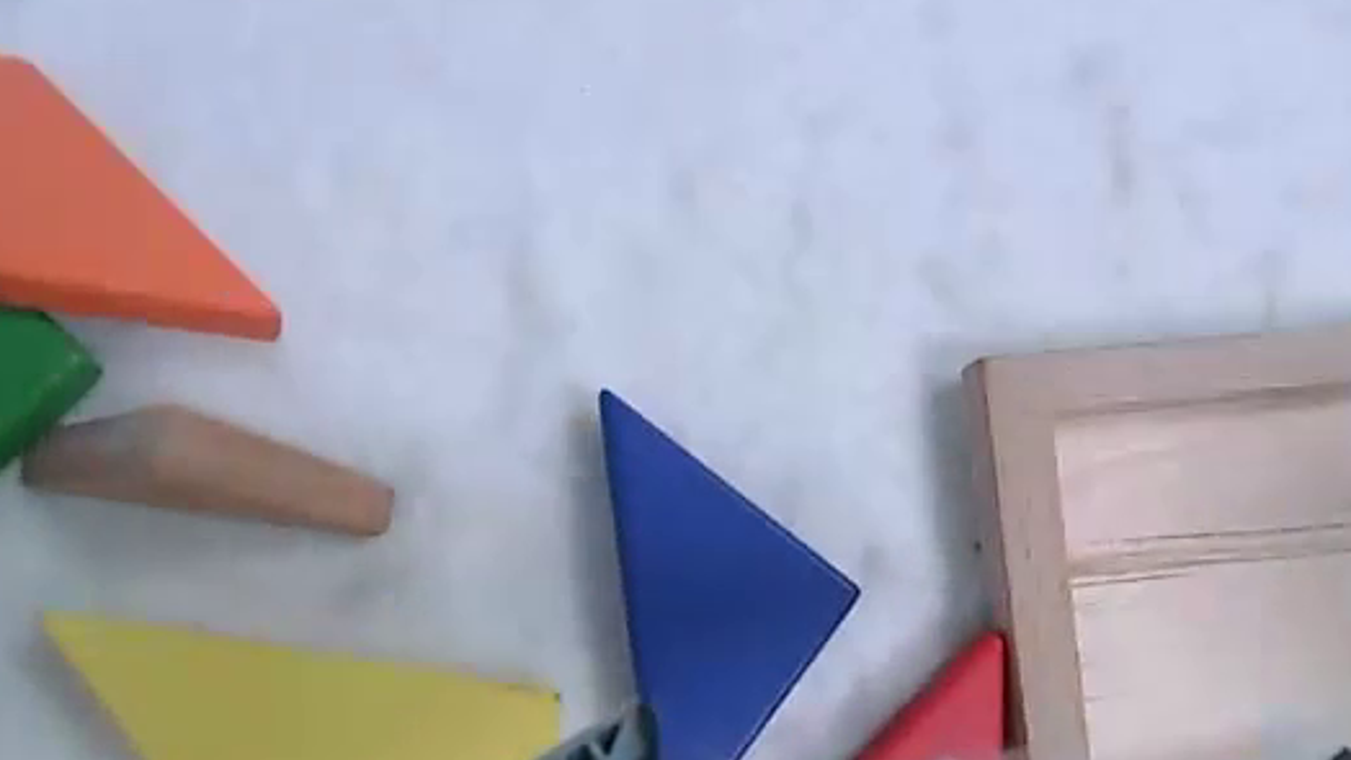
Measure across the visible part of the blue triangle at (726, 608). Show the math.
Actual span ≈ 3.3 cm
Opposite edges: (629, 623), (856, 590)
Span in pixels = √((856 - 629)² + (623 - 590)²) = 229 px
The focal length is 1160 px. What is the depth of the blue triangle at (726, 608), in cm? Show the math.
Depth = focal length · actual span / span in pixels = 1160 · 3.3 / 229 = 16.7 cm
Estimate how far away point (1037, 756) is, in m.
0.168
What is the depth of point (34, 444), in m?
0.156
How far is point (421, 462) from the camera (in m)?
0.165
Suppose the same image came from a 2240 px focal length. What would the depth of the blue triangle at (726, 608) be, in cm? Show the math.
Depth = focal length · actual span / span in pixels = 2240 · 3.3 / 229 = 32.3 cm
